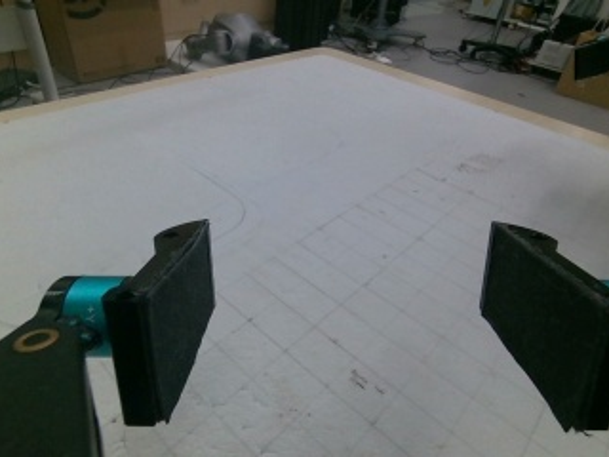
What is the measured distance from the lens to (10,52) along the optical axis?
1.93 m

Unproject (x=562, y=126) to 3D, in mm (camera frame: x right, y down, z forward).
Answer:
(306, -121, 483)

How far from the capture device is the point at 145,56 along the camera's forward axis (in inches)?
90.58

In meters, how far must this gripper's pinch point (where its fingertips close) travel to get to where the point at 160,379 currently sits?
0.06

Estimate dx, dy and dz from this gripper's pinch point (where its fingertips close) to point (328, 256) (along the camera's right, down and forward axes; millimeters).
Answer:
(3, 8, 124)

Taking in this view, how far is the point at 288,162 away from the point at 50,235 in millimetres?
166

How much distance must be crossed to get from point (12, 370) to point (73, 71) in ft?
8.06

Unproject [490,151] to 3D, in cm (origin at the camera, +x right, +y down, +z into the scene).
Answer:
(16.7, -6.9, 37.0)

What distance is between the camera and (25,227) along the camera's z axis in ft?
0.77

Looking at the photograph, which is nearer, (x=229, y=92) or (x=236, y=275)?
(x=236, y=275)

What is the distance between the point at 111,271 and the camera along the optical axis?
213 mm

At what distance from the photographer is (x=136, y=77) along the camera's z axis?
2.23 meters

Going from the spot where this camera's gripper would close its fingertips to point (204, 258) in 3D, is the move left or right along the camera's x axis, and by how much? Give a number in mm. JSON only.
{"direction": "left", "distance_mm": 34}

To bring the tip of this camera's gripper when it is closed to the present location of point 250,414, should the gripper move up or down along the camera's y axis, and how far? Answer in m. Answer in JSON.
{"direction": "down", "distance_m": 0.064}

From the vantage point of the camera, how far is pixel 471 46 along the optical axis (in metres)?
3.36

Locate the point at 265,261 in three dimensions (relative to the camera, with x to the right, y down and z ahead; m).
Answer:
(-0.022, 0.018, 0.229)

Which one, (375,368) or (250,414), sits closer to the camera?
(250,414)

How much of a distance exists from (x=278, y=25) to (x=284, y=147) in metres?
2.81

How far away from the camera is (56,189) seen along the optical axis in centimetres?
26.6

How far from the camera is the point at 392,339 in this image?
0.19m

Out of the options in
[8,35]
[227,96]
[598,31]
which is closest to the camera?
[227,96]

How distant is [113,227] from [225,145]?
0.12 metres

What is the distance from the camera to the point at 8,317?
0.19 meters

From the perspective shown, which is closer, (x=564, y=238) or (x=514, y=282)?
(x=514, y=282)

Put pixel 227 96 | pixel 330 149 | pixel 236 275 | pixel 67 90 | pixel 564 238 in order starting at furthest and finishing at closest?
pixel 67 90, pixel 227 96, pixel 330 149, pixel 564 238, pixel 236 275

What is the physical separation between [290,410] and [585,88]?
3.16 meters

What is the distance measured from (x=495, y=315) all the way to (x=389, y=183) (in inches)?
8.52
